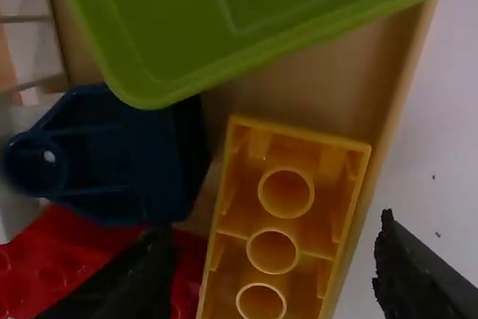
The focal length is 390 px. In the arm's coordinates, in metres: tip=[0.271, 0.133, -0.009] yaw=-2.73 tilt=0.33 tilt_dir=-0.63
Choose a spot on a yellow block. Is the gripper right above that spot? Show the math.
Yellow block: at (287, 236)
Going straight down, the gripper lands at: (273, 243)
Error right in the picture: about 0.003 m
Error up in the picture: about 0.003 m
Picture right, in the arm's axes = (cos(yaw), sin(yaw)) = (cos(-2.73), sin(-2.73)) = (-0.916, -0.400)
Picture up, in the arm's axes = (-sin(yaw), cos(yaw)) = (0.400, -0.916)
Move = error right * picture right + error up * picture up = 0.003 * (-0.916, -0.400) + 0.003 * (0.400, -0.916) = (-0.002, -0.004) m
Target = tip + move = (0.271, 0.133) + (-0.002, -0.004) = (0.269, 0.129) m
Length of the move = sqrt((-0.002)^2 + (-0.004)^2) = 0.004 m
Lined up (within 0.02 m)? 0.004 < 0.02, so yes
